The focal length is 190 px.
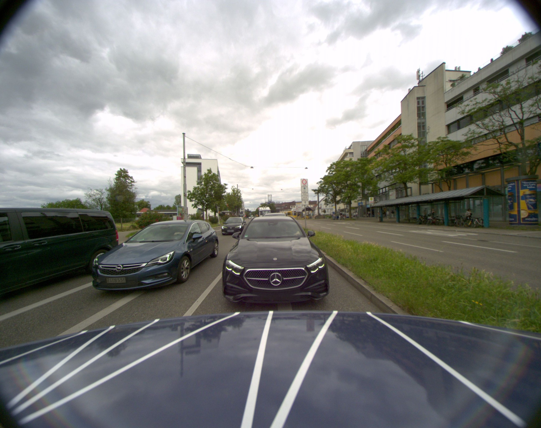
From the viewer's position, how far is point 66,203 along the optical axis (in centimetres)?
3735

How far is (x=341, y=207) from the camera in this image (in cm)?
7285

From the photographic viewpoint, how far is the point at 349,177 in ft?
120

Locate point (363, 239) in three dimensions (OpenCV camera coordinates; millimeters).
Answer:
(5931, 1523, 12318)

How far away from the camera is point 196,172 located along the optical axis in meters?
74.2

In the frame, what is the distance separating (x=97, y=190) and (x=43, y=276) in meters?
54.9

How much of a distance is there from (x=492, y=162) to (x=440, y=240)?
2909cm

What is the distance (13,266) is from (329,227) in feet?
73.2

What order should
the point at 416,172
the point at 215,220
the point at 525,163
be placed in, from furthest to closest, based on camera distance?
the point at 215,220
the point at 416,172
the point at 525,163

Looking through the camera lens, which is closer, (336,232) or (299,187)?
(299,187)

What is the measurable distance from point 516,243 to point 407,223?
584 inches

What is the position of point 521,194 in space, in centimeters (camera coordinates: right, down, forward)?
(1950, -166, 1483)

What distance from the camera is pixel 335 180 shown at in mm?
37081

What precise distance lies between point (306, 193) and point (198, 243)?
1062 cm

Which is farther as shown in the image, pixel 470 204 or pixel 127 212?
pixel 127 212

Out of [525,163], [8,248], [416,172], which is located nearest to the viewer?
[8,248]

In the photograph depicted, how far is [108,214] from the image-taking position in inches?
1762

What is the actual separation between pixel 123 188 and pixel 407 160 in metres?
59.8

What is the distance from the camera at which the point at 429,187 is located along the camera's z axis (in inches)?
1353

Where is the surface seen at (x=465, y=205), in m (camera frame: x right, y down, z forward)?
(27.38, -1.52, 26.81)

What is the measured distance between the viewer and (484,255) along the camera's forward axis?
7754 mm

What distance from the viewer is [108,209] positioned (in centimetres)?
4695

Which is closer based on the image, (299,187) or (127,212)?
(299,187)
